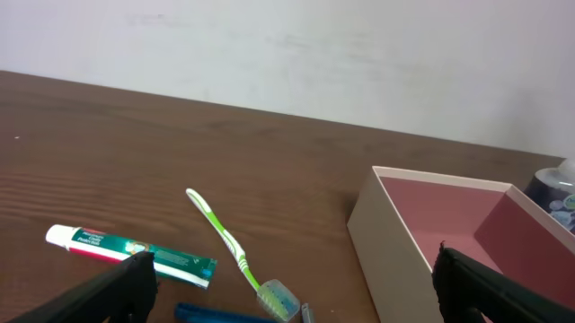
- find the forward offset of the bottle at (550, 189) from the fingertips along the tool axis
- That'd be 25.0 cm.
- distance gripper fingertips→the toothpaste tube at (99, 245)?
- It's 23.0 cm.
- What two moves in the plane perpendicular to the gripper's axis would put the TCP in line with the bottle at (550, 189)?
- The gripper should go 33.8 cm to the right and 12.4 cm down.
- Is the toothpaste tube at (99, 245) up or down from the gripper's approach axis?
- It's down in the gripper's frame.
